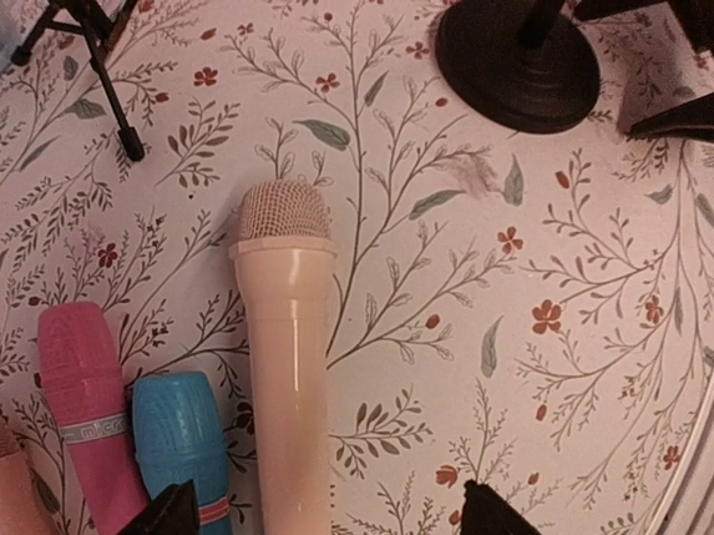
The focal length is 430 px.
Q1. For someone standing opposite the camera and facing it, is the peach microphone at pixel <287, 399> to their right or left of the fallen pink microphone at pixel <81, 405>?
A1. Left.

Q2. Working right-to-left across the frame, which of the fallen pink microphone at pixel <81, 405> and the peach microphone at pixel <287, 399> gets handled last, the peach microphone at pixel <287, 399> or the fallen pink microphone at pixel <81, 405>?
A2. The fallen pink microphone.

Q3. I want to add a text label beside the blue microphone at pixel <181, 455> on its side facing the gripper. Should it go to the left or right of the blue microphone at pixel <181, 455>?
A3. Right.

Q4. Want the blue microphone at pixel <181, 455> farther from the image centre? Push it from which side, right or left?
A4. Right.

